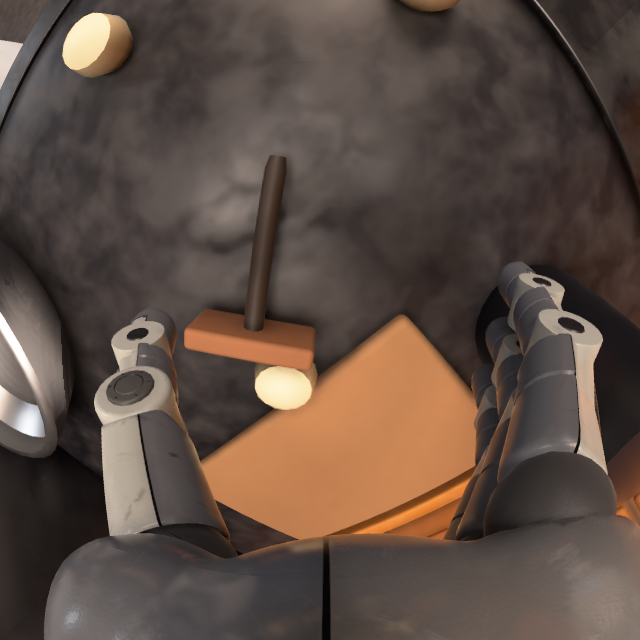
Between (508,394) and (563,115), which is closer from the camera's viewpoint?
(508,394)

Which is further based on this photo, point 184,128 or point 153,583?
point 184,128

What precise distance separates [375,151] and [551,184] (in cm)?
15.4

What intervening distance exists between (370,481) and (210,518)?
0.341m

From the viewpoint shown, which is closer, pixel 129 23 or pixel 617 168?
pixel 129 23

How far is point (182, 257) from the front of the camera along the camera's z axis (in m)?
0.253

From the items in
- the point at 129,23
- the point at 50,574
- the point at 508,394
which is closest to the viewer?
the point at 508,394

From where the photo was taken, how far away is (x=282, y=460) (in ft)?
1.125

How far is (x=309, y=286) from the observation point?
26.4 centimetres

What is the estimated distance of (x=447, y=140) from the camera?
0.673 feet

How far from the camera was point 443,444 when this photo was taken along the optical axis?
0.328m

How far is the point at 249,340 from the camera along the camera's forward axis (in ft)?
0.772

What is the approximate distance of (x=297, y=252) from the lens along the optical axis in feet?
0.823

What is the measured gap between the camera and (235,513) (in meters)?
0.445

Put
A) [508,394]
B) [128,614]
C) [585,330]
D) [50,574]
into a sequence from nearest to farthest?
[128,614] < [585,330] < [508,394] < [50,574]

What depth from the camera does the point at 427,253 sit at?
0.813 ft

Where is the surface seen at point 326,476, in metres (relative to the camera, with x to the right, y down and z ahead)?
(0.008, 0.183, 0.356)

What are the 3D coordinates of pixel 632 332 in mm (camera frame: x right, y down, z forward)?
(196, 8, 140)

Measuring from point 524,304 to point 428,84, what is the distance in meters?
0.182

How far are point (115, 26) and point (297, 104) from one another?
15.6 centimetres

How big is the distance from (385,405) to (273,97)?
10.89 inches

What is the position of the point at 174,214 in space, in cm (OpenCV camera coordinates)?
(-11.6, -8.4, 23.6)

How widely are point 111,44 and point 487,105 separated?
0.280 meters
